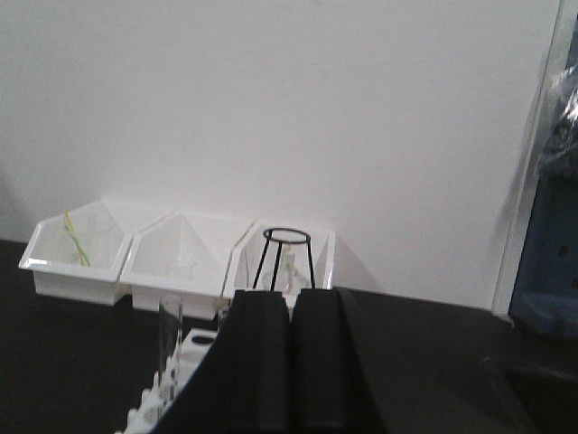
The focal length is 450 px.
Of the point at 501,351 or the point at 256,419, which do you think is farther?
the point at 501,351

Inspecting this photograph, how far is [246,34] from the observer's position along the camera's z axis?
801 mm

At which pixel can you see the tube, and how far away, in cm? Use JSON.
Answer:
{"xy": [169, 340], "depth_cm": 35.4}

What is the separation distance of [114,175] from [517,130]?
2.456ft

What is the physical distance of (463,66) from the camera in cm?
77.2

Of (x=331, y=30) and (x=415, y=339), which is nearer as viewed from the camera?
(x=415, y=339)

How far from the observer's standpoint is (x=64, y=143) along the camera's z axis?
0.88 m

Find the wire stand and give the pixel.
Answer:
[275,265]

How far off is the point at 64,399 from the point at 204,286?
22.8cm

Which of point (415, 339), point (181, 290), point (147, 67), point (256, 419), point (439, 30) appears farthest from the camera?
point (147, 67)

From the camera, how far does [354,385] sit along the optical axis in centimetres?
8.1

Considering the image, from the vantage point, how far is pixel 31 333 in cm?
61.0

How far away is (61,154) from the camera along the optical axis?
88.6cm

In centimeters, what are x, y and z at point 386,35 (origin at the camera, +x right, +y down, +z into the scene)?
(16.8, -28.7, 77.5)

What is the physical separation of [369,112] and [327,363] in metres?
0.76

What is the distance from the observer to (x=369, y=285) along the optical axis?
2.856ft

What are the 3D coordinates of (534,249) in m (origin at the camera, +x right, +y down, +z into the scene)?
(0.432, 0.082, 0.795)

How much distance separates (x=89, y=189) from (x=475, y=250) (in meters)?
0.75

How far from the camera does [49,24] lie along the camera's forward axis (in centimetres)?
83.7
